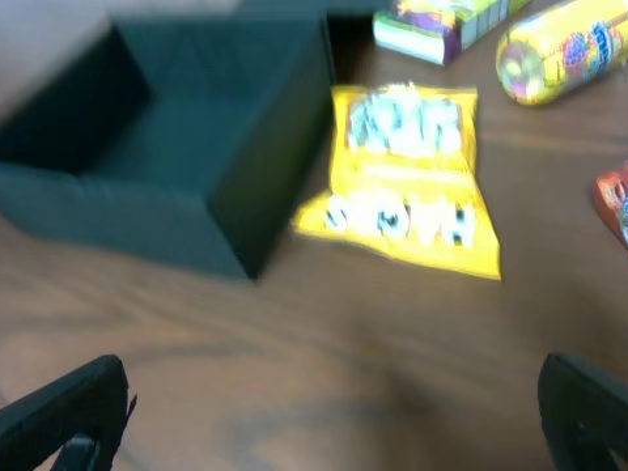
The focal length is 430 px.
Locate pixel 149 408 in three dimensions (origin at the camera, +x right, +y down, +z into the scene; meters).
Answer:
(-0.086, 0.091, 0.225)

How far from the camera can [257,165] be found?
240 millimetres

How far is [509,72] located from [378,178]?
14.4 cm

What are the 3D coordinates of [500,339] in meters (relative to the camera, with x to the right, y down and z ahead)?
(0.094, 0.052, 0.210)

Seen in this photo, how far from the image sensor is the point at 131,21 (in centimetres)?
35.3

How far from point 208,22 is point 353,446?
31.0 cm

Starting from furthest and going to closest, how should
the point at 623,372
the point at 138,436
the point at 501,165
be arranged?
the point at 501,165 → the point at 138,436 → the point at 623,372

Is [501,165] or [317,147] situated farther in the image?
[317,147]

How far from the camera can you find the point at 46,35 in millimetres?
581

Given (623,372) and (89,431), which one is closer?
(89,431)

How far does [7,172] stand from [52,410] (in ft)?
0.728

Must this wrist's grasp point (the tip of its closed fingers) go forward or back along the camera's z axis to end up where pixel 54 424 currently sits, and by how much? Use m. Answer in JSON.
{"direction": "back", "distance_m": 0.022}

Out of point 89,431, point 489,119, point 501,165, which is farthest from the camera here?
point 489,119

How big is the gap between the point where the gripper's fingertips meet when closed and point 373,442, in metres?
0.118

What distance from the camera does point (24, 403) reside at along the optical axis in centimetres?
7.1

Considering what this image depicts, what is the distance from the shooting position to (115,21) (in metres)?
0.359

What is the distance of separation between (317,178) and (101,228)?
5.66 inches

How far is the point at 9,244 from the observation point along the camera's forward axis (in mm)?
329

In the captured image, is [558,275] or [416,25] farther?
[416,25]

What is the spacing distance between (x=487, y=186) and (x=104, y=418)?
251mm

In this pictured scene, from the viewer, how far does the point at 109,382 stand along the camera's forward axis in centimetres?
9.0

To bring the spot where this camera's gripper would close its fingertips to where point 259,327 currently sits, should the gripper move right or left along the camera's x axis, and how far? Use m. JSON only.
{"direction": "left", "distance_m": 0.033}

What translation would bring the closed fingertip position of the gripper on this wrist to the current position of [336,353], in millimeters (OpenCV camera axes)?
(10, 28, 128)

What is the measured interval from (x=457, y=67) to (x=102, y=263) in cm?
32.1

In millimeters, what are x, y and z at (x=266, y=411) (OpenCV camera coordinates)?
(-24, 88, 212)

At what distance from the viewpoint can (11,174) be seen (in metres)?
0.240

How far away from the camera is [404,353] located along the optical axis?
21.6cm
